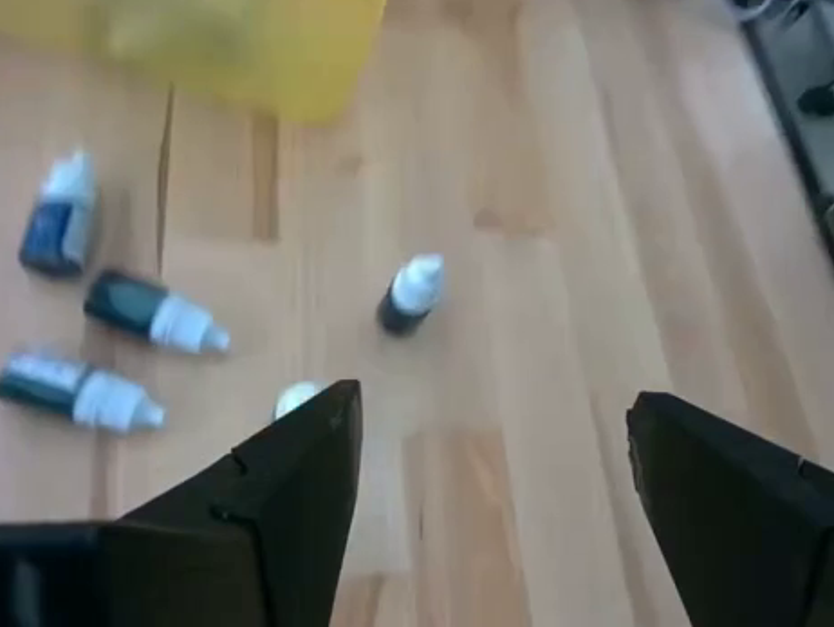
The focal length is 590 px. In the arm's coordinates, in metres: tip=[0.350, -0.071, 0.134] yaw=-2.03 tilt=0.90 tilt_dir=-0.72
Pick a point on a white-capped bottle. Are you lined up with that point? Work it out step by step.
White-capped bottle: pixel (410, 300)
Where the gripper would land if lowered straight down: (374, 518)
Gap right in the image ~ 0.002 m
Gap up in the image ~ 0.070 m
Image right, in the arm's axes = (cos(yaw), sin(yaw)) = (cos(-2.03), sin(-2.03)) = (-0.443, -0.896)
Image up, in the arm's axes = (-sin(yaw), cos(yaw)) = (0.896, -0.443)
Move = gap right * image right + gap up * image up = 0.002 * (-0.443, -0.896) + 0.070 * (0.896, -0.443) = (0.062, -0.033) m
Goal = tip + move = (0.350, -0.071) + (0.062, -0.033) = (0.412, -0.104) m
Distance to move = sqrt(0.062**2 + (-0.033)**2) = 0.070 m
Lined up (within 0.02 m)? 0.070 >= 0.02, so no
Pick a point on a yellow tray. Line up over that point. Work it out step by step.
Yellow tray: pixel (257, 40)
Where the gripper would land if lowered straight down: (374, 518)
Gap right in the image ~ -0.066 m
Gap up in the image ~ 0.158 m
Image right, in the arm's axes = (cos(yaw), sin(yaw)) = (cos(-2.03), sin(-2.03)) = (-0.443, -0.896)
Image up, in the arm's axes = (-sin(yaw), cos(yaw)) = (0.896, -0.443)
Move = gap right * image right + gap up * image up = -0.066 * (-0.443, -0.896) + 0.158 * (0.896, -0.443) = (0.171, -0.011) m
Goal = tip + move = (0.350, -0.071) + (0.171, -0.011) = (0.521, -0.082) m
Distance to move = sqrt(0.171**2 + (-0.011)**2) = 0.171 m
Lined up to begin with (within 0.02 m)? 0.171 >= 0.02, so no
